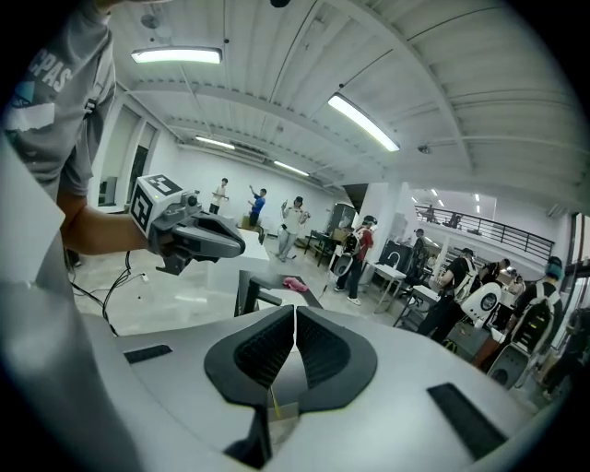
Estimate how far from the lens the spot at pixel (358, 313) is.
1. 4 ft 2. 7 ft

2

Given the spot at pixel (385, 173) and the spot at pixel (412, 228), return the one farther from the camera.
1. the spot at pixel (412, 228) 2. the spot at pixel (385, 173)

1

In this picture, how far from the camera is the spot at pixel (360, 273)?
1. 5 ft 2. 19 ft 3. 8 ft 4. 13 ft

3

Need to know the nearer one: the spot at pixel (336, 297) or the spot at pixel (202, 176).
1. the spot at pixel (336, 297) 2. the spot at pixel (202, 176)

1

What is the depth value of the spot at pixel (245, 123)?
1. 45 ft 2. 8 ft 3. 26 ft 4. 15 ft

2

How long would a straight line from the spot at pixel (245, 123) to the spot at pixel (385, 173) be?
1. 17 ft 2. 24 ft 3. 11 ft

3

